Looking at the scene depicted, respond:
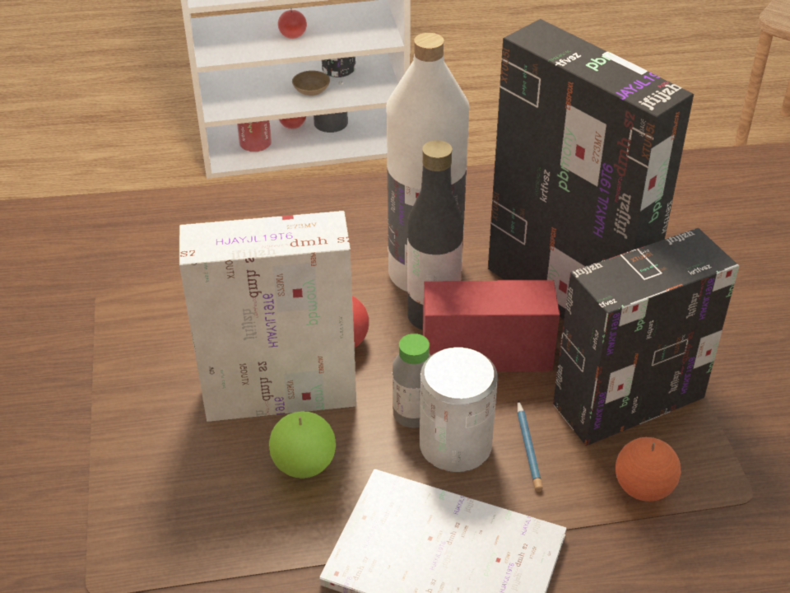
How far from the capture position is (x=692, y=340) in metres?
1.14

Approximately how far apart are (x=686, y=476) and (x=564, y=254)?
0.27 metres

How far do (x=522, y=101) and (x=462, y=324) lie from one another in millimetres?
238

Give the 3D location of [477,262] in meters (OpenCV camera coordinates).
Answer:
(0.100, -0.041, 1.390)

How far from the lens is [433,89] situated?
117.9 cm

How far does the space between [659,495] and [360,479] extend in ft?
0.95

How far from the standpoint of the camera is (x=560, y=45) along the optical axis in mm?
1154

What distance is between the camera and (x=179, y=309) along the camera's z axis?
4.370 feet

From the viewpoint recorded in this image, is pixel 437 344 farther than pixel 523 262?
No

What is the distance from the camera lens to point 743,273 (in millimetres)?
1375

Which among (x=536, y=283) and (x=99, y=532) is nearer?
(x=99, y=532)

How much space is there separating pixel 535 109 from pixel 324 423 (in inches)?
15.14

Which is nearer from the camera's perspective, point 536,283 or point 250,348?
point 250,348

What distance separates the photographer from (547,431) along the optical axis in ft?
3.92

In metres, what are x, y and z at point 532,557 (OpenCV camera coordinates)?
(0.128, 0.242, 1.067)

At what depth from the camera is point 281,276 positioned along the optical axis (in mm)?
1083

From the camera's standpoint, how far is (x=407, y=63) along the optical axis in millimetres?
2755
